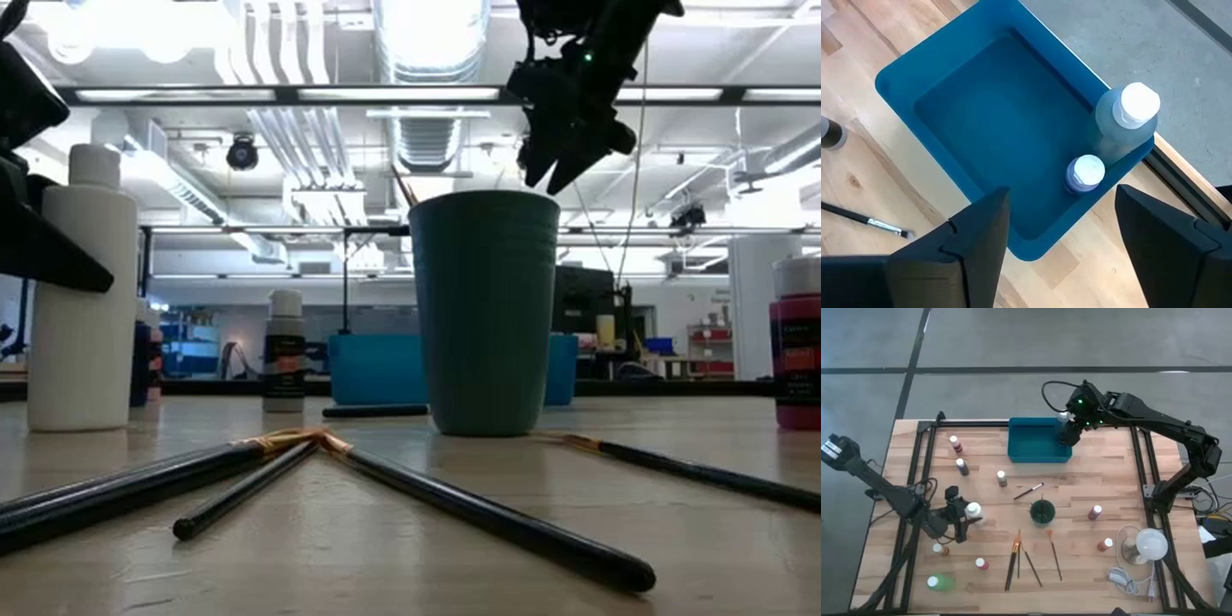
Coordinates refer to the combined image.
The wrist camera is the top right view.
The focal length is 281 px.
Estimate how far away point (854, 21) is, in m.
0.381
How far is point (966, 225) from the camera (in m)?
0.072
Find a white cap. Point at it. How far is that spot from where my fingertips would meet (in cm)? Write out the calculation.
Where the fingertips would meet: at (1070, 199), depth ~ 10.9 cm
White cap: at (1085, 174), depth ~ 24.1 cm
Ahead = object depth - fingertip depth = 24.1 - 10.9 = 13.2 cm
Right of the fingertips ~ 2.6 cm
Down from the fingertips ~ 0.1 cm
Total distance = sqrt(ahead**2 + right**2 + down**2) = sqrt(13.2**2 + 2.6**2 + 0.1**2) = 13.5 cm
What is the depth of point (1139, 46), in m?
1.340
